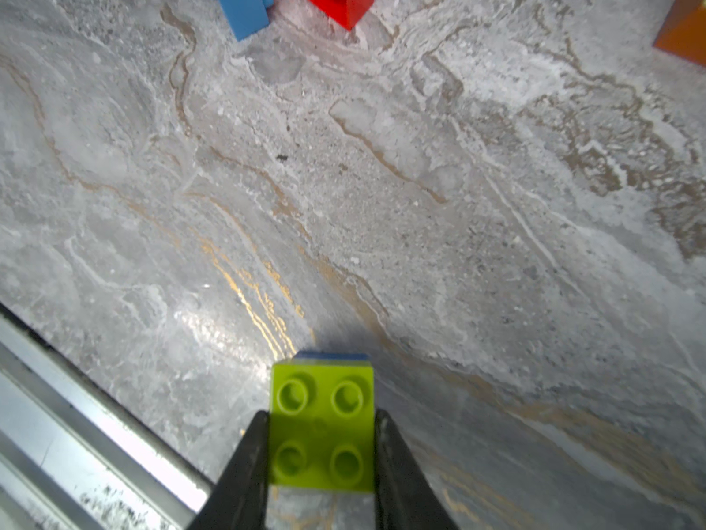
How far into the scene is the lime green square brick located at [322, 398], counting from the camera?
8.8cm
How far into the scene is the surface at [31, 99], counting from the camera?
14.5cm
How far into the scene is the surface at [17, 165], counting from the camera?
14.2cm
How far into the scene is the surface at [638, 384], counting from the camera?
12.8cm
